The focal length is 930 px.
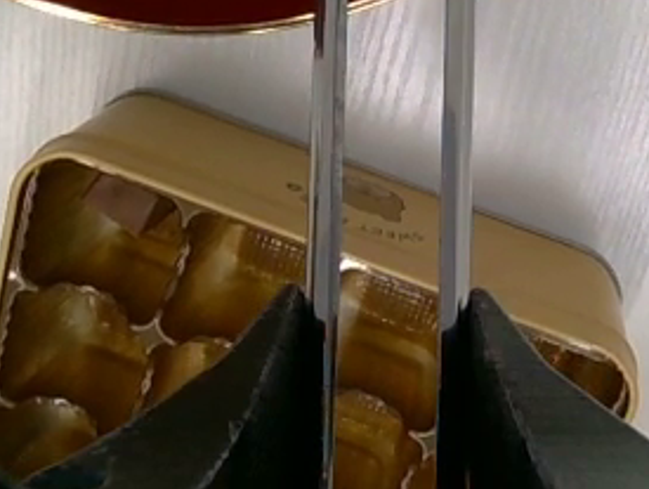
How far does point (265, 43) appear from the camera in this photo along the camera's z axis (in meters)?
0.283

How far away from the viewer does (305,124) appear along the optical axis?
291 mm

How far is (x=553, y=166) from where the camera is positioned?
11.08 inches

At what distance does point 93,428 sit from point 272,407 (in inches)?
8.61

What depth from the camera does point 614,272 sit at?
292 mm

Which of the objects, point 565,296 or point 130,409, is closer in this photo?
point 565,296

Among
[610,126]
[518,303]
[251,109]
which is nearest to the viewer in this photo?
[518,303]

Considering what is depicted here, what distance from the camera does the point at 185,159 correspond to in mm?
261

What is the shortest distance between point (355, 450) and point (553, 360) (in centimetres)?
7.8

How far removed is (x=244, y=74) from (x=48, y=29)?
6.4cm

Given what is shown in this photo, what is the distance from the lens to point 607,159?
277 millimetres

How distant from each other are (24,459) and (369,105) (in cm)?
16.0

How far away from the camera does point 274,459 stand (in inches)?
3.28

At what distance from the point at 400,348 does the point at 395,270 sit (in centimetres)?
4.7

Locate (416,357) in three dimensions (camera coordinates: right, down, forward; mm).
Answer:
(28, 34, 282)

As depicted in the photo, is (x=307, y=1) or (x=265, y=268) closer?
(x=307, y=1)

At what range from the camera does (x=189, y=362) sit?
27.9 centimetres

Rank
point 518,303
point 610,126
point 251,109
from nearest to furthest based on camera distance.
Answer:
point 518,303 < point 610,126 < point 251,109

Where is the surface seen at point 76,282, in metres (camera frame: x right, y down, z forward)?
(-0.072, 0.011, 0.278)

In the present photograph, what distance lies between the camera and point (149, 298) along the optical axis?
27.4cm

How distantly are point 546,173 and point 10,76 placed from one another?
0.174 m

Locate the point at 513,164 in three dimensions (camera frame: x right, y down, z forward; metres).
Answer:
(0.059, -0.025, 0.284)

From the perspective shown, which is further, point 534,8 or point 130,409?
point 130,409
